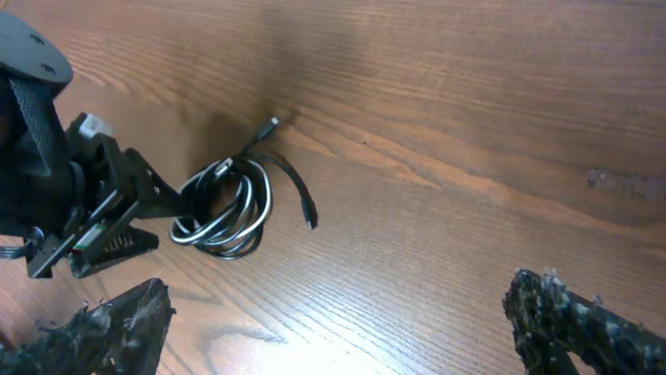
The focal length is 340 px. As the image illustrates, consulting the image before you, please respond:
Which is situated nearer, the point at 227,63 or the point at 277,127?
the point at 277,127

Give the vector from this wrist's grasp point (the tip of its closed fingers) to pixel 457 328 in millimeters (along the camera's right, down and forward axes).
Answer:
(100, 77, 168)

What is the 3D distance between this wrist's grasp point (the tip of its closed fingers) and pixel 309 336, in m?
0.234

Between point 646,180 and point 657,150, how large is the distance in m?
0.024

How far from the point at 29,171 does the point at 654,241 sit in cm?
41.2

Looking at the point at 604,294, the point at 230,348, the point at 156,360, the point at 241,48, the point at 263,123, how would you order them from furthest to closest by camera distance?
1. the point at 241,48
2. the point at 263,123
3. the point at 230,348
4. the point at 604,294
5. the point at 156,360

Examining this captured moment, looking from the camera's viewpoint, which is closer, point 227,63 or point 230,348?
point 230,348

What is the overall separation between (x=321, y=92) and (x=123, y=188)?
0.211m

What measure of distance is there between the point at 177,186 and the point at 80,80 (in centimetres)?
30.5

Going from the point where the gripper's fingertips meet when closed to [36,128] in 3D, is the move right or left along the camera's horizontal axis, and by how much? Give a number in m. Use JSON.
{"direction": "left", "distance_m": 0.161}

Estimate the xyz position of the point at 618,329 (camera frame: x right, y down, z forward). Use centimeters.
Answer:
(5.2, 2.6, 6.1)

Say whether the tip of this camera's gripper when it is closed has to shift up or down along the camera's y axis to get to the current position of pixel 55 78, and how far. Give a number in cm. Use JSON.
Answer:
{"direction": "up", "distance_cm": 9.1}

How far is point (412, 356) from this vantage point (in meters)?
0.270

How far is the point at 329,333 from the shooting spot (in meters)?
0.299

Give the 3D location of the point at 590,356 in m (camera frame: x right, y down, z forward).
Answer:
(0.048, 0.032, 0.062)

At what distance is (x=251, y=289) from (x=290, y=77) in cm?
23.2

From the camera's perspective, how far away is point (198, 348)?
34.4cm

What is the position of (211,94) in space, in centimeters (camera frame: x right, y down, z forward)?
(-14.8, -11.4, 42.1)

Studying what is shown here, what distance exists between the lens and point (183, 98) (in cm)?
43.8

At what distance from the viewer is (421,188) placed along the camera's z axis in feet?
0.980

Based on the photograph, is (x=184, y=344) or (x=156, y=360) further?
(x=184, y=344)

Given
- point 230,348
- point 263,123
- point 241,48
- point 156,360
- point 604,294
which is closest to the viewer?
point 156,360

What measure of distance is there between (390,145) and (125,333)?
273 millimetres

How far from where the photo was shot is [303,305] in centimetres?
31.3

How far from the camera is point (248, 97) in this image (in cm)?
39.8

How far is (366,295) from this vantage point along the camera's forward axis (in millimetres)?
295

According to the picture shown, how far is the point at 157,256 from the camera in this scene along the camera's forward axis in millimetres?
392
